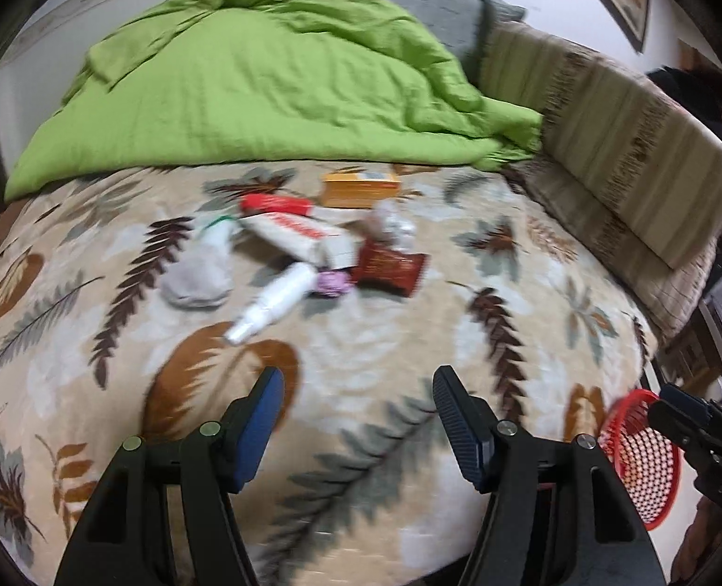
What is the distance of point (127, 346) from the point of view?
18.2 cm

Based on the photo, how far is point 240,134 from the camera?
39.5 centimetres

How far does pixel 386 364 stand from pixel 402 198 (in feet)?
0.905

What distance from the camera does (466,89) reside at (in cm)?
54.0

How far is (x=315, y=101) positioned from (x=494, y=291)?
1.506ft

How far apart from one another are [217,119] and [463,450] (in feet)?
1.738

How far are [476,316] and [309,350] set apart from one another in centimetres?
17.5

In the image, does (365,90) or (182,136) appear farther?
(365,90)

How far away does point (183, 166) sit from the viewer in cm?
39.1

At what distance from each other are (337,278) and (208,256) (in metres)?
0.116

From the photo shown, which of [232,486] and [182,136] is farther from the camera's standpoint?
[182,136]

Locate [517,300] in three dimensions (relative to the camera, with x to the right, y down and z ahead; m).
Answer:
(0.193, 0.008, 0.317)

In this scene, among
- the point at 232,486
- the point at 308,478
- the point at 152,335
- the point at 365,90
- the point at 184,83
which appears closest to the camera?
the point at 232,486

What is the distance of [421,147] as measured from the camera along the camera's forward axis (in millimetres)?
512

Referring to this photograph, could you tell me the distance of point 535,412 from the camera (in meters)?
0.218

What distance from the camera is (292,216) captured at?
266 mm

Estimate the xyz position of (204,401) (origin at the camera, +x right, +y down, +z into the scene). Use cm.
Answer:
(-11.4, 7.8, 17.7)

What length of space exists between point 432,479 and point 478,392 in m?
0.088

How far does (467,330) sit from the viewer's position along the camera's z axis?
270 millimetres

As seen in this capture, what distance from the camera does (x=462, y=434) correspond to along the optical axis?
79mm

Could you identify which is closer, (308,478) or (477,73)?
(308,478)

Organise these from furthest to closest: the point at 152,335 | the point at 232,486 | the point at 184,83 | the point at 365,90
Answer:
1. the point at 365,90
2. the point at 184,83
3. the point at 152,335
4. the point at 232,486

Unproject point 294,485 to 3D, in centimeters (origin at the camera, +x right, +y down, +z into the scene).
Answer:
(-4.3, 12.4, 15.2)
